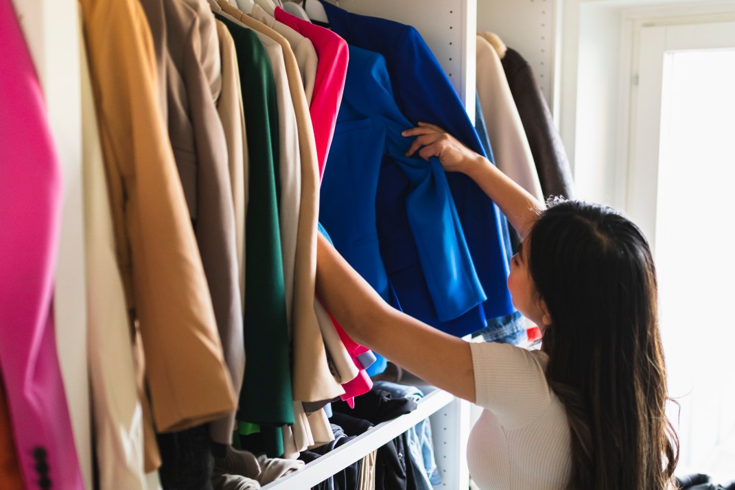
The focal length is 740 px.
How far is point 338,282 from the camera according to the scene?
48.0 inches

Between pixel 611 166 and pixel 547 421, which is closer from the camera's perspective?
pixel 547 421

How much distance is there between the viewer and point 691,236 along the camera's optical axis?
94.3 inches

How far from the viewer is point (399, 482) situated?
169 centimetres

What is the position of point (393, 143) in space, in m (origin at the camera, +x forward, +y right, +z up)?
(1.53, 0.05, 0.21)

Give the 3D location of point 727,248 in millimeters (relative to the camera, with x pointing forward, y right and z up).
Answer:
(2333, 1135, -10)

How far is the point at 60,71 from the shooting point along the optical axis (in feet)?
2.60

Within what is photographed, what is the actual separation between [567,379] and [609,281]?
0.65 ft

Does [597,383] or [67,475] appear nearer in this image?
[67,475]

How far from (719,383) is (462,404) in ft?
3.47

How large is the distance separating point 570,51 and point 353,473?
1.35m

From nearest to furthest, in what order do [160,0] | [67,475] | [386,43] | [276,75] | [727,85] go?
1. [67,475]
2. [160,0]
3. [276,75]
4. [386,43]
5. [727,85]

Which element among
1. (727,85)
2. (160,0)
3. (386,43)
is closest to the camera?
(160,0)

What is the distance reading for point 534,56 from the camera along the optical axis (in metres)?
2.18

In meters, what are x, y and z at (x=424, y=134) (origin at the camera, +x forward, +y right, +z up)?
(1.52, 0.12, 0.23)

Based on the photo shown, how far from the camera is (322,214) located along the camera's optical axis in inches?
58.3

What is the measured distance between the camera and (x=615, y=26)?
2.34 metres

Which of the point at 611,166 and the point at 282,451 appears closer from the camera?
the point at 282,451

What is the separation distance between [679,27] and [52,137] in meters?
2.03

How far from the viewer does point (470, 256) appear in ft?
5.21

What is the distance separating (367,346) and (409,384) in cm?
63

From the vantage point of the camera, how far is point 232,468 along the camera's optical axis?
140 cm

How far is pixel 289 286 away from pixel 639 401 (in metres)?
0.64
